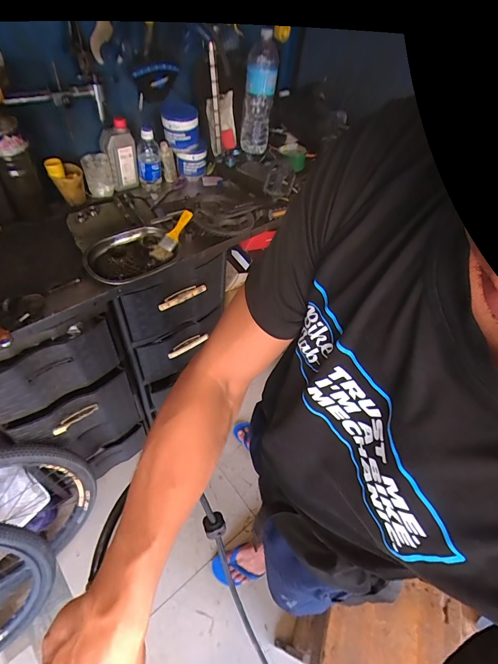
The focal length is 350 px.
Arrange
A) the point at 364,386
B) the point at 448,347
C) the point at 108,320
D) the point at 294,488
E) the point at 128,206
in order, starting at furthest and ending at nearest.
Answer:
1. the point at 128,206
2. the point at 108,320
3. the point at 294,488
4. the point at 364,386
5. the point at 448,347

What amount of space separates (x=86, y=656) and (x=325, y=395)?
0.291 m

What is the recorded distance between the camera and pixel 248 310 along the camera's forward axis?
334 mm

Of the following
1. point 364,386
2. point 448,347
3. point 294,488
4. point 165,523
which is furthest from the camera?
point 294,488

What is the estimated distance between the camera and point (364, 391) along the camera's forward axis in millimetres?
262

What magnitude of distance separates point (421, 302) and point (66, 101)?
1030mm

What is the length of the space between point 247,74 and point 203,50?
0.162 meters

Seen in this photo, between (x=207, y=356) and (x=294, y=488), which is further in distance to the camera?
(x=294, y=488)

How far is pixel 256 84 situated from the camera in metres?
1.018

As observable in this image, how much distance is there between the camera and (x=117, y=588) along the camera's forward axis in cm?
29.4

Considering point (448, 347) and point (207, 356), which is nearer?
point (448, 347)

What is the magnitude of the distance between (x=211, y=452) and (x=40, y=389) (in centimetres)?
62.4

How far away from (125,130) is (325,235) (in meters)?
0.960

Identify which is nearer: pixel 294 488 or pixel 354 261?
pixel 354 261

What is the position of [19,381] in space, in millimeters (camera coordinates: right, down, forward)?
(-485, 104, 730)

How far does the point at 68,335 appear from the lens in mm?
747

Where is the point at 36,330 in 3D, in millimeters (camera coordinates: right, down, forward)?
(-425, -4, 693)

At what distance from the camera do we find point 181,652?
1057 millimetres

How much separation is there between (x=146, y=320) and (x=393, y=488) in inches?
31.73

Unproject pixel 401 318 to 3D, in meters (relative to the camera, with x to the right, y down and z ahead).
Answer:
(0.095, -0.008, 0.217)

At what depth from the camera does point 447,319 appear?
195 millimetres

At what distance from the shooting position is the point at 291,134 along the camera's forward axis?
3.902 ft

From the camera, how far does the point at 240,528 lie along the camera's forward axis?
1.273 meters
